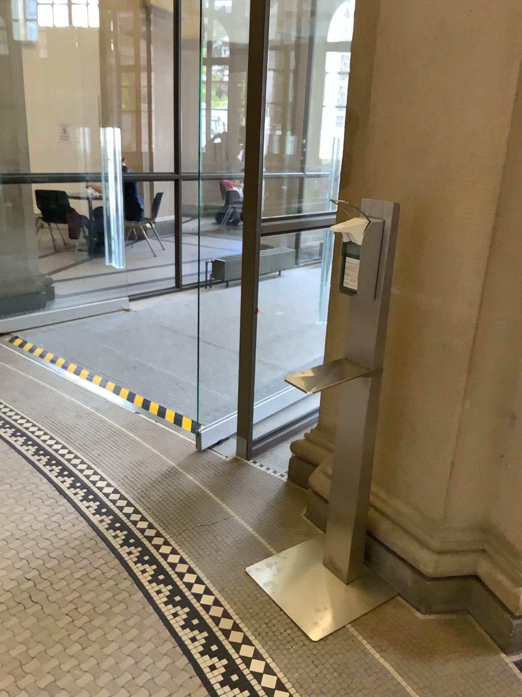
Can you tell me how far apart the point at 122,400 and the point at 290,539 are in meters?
1.56

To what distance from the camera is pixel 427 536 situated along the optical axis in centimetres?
201

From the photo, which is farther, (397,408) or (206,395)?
(206,395)

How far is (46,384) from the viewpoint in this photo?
365 cm

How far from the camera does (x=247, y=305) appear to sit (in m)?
2.64

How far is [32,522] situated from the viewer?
2361 millimetres

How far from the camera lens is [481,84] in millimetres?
1607

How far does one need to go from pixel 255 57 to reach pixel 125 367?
2.27 m

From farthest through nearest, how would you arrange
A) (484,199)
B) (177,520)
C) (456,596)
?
(177,520), (456,596), (484,199)

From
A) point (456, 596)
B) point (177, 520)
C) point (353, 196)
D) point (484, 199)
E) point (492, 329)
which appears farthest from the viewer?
point (177, 520)

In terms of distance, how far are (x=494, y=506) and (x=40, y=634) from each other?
1532 millimetres

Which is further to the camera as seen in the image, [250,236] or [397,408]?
[250,236]

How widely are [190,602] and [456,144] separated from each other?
5.56ft

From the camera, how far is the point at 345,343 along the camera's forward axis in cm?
192

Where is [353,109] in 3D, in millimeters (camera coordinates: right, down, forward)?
(344, -894, 2195)

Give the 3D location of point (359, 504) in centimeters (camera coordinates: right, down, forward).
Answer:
(34, 56, 207)

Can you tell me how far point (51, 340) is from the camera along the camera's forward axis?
173 inches

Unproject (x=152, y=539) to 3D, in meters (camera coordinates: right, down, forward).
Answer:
(-0.43, 0.76, 2.29)

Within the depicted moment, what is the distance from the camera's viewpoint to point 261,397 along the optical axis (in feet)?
11.8

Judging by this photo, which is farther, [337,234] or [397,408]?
[397,408]

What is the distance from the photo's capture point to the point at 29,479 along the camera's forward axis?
2648 mm

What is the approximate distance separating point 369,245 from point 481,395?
599 millimetres

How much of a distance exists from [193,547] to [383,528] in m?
0.73
